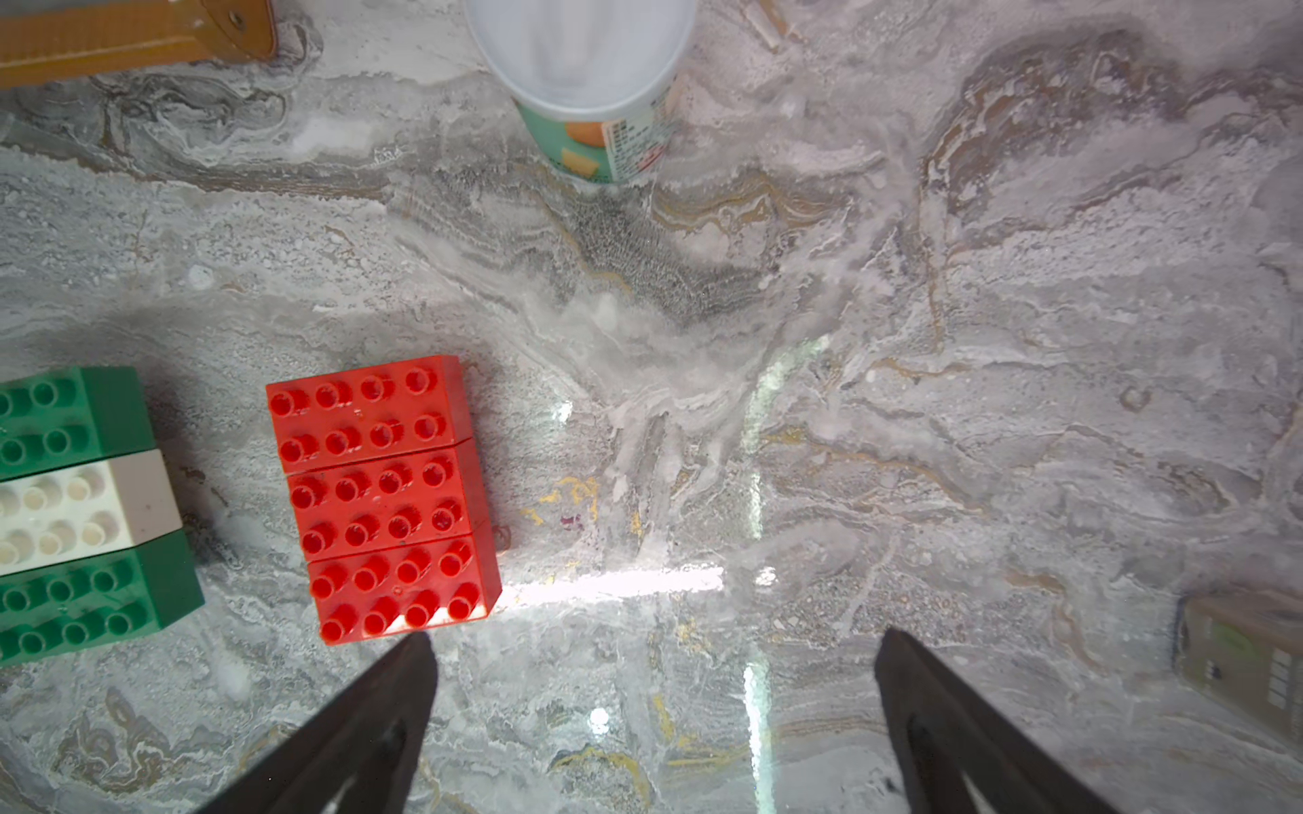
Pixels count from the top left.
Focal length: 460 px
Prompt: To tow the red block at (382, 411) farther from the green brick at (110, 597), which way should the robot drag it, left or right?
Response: right

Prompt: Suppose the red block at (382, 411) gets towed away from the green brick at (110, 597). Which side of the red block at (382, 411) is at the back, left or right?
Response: left

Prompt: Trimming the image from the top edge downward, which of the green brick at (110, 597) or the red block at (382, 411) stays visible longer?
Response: the green brick

